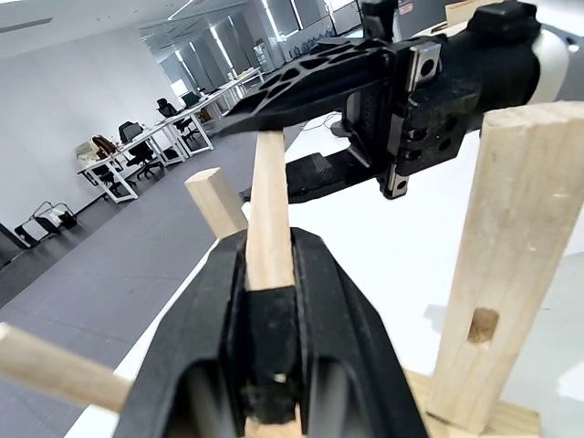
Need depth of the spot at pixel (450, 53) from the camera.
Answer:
roughly 14.0 cm
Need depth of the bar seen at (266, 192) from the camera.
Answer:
roughly 9.3 cm
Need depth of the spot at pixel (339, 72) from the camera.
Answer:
roughly 12.9 cm
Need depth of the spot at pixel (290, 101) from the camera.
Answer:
roughly 12.5 cm
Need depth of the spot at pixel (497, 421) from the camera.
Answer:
roughly 18.2 cm
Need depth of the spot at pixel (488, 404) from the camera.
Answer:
roughly 16.3 cm
